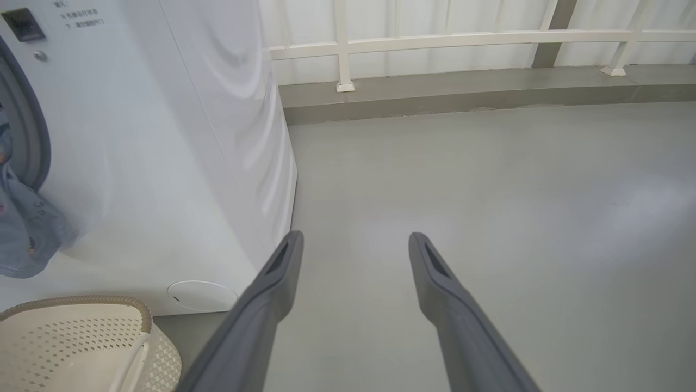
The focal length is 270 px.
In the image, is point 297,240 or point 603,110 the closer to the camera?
point 297,240

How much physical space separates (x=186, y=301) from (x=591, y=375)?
624mm

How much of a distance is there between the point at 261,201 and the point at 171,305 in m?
0.234

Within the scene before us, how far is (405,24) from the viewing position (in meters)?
0.888

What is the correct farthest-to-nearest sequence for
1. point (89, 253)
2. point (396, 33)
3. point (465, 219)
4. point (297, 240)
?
point (396, 33)
point (465, 219)
point (89, 253)
point (297, 240)

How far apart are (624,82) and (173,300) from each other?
155.5 centimetres

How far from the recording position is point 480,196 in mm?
641

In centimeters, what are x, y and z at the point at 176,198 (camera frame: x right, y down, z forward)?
(-18.4, 0.1, 28.3)

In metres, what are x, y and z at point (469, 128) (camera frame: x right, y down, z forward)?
(0.403, -0.231, 0.866)

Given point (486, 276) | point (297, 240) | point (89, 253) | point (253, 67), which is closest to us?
point (297, 240)

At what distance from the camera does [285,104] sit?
3.047 feet

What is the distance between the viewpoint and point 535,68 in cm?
104.9

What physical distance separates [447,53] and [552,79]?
15.92 inches

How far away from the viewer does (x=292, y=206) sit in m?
0.643

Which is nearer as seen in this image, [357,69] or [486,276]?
[486,276]

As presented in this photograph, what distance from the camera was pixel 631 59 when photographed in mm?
1061

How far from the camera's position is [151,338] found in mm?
334

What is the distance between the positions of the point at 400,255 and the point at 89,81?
1.663 ft

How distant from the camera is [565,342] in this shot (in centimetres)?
39.4

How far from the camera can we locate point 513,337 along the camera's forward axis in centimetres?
40.7

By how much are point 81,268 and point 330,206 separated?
454 mm

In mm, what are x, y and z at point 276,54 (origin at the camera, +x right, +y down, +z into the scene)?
(-232, -474, 858)

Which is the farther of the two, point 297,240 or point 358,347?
point 358,347
